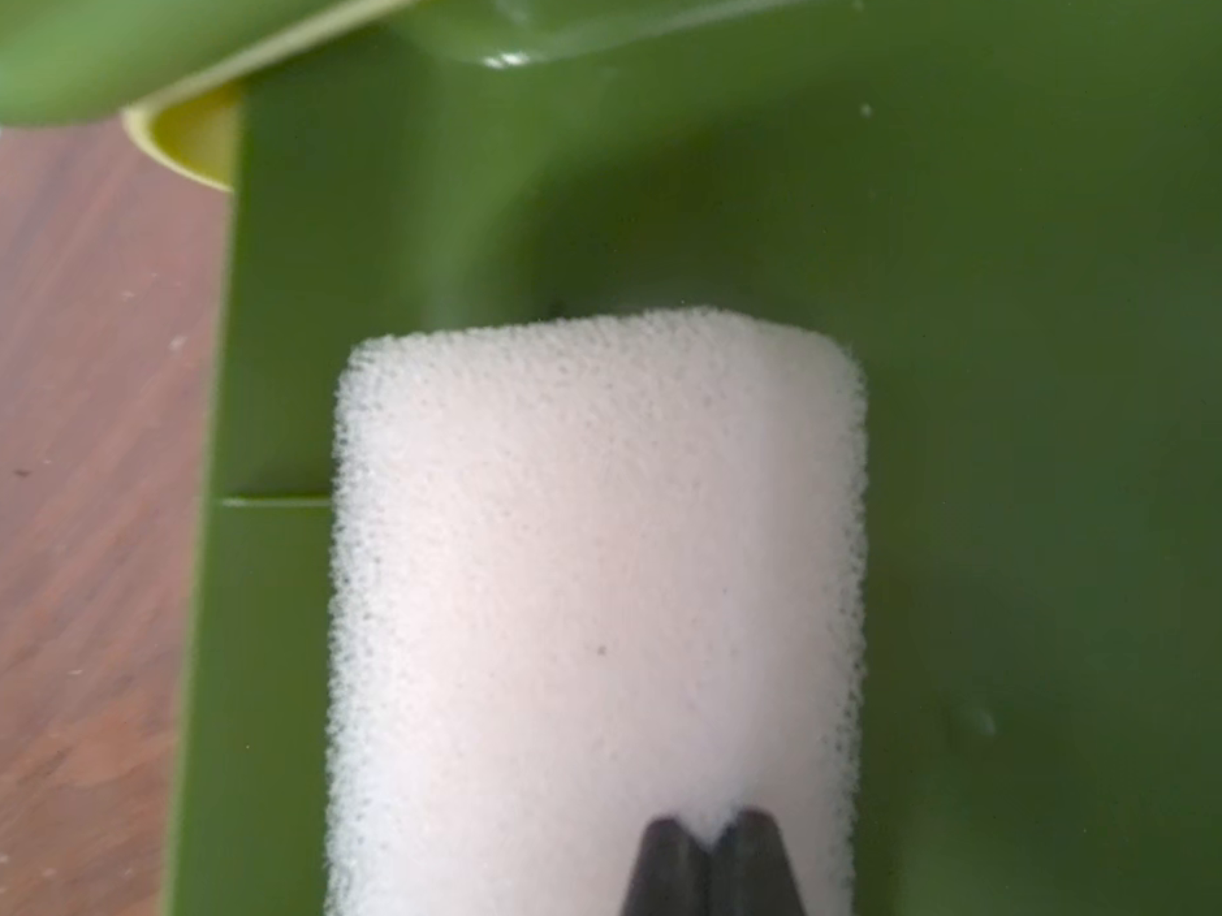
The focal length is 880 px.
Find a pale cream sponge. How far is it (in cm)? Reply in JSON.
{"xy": [600, 484], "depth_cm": 10.7}
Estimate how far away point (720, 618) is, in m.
0.10
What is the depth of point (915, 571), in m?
0.11
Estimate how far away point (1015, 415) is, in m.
0.11
